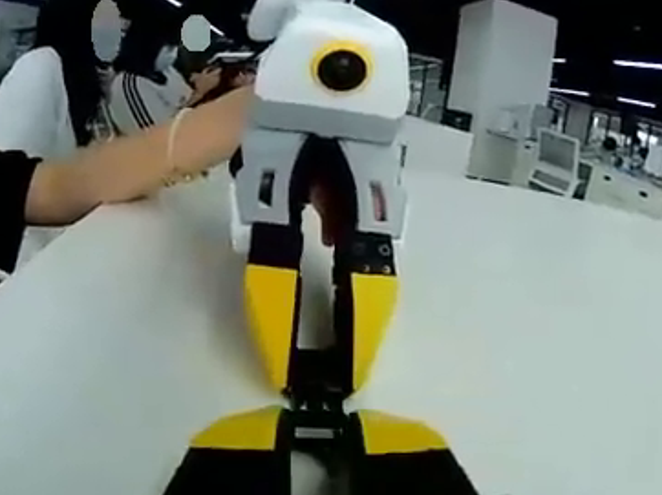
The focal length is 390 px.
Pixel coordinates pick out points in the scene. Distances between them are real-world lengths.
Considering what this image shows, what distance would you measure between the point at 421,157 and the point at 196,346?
2.18 meters

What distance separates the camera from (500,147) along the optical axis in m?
4.11

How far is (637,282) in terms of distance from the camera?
0.32 metres

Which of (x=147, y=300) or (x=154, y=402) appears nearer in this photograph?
(x=154, y=402)

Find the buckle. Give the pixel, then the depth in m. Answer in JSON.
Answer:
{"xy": [319, 408], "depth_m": 0.144}

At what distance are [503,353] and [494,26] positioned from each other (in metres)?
5.10

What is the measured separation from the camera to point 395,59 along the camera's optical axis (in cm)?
16.5

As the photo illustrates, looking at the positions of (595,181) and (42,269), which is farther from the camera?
(595,181)

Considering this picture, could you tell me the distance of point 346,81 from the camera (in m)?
0.17

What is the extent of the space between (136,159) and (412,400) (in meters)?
0.30

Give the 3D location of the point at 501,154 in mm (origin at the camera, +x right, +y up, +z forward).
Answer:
(1988, 1084, 4098)

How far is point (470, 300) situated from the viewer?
24.6 cm

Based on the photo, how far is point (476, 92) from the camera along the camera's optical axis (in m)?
4.28

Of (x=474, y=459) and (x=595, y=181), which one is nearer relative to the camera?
(x=474, y=459)

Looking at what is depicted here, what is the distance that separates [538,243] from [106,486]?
420mm

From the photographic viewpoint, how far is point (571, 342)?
207 mm

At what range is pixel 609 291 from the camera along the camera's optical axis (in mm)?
284

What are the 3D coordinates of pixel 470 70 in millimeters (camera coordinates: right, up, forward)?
(1802, 2280, 4371)
